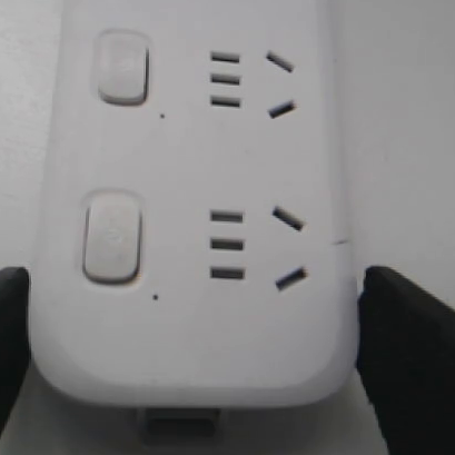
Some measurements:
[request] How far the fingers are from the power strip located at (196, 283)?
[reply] I'd put it at 1.1 cm.
